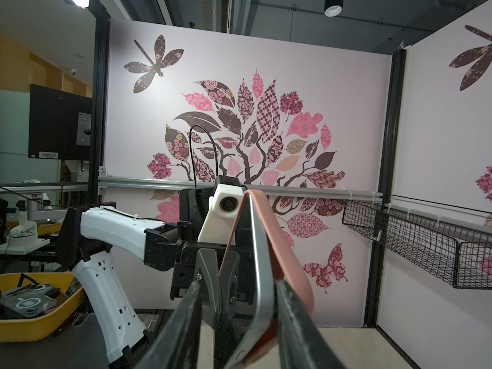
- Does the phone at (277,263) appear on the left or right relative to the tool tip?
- From the hand's current position, the phone at (277,263) is to the right.
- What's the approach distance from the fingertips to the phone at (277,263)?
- Along the gripper's pointing direction, the phone at (277,263) lies ahead of the fingertips by 0.8 centimetres.
